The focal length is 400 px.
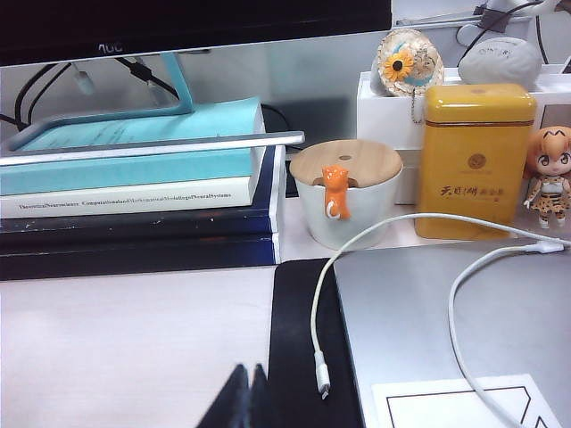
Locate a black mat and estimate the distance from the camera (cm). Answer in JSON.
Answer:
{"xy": [308, 358], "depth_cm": 28.6}

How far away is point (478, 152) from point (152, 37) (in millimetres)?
316

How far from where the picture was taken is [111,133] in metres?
0.444

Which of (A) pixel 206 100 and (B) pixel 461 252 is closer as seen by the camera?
(B) pixel 461 252

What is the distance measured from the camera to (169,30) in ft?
1.260

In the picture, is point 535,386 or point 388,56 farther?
point 388,56

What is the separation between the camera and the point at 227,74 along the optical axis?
578 mm

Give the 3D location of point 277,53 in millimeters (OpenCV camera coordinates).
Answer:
(-18, -222, 564)

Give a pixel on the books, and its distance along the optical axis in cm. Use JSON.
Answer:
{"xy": [135, 178], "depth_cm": 38.8}

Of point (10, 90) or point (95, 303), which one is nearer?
point (95, 303)

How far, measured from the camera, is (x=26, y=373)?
292 mm

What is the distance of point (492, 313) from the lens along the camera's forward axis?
0.934 ft

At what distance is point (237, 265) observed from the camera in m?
0.383

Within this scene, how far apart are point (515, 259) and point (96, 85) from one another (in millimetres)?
523

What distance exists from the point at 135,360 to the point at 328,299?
151mm

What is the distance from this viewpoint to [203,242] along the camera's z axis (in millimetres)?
377

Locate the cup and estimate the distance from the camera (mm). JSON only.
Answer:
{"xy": [345, 201], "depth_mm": 346}

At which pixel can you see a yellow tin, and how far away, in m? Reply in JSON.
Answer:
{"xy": [479, 160], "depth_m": 0.351}

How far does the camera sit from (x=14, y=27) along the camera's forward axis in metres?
0.378

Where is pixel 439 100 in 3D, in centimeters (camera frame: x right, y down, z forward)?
(12.6, -9.5, 34.5)

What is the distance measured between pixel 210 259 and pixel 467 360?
23.1 cm
